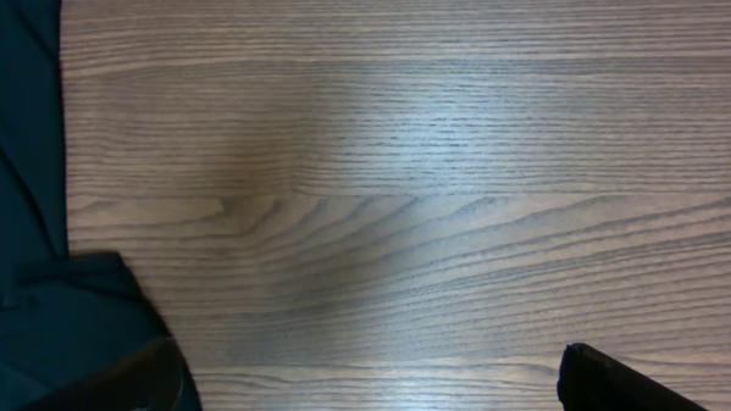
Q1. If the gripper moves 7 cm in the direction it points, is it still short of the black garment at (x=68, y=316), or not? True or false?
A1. True.

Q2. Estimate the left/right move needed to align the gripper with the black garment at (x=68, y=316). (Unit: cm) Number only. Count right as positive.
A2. -20

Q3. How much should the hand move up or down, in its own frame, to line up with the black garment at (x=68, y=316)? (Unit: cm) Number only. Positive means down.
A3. 10

